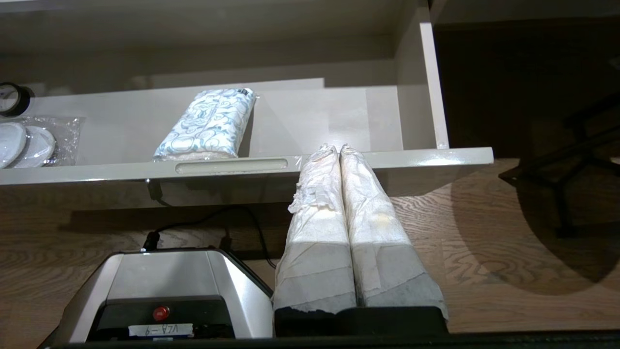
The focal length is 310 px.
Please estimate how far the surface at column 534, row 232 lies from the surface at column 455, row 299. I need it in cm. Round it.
about 30 cm

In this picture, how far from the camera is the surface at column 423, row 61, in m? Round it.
about 0.41 m

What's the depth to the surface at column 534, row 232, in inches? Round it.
about 34 in

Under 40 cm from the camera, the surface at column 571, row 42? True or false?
false

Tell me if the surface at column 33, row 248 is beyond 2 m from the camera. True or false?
false

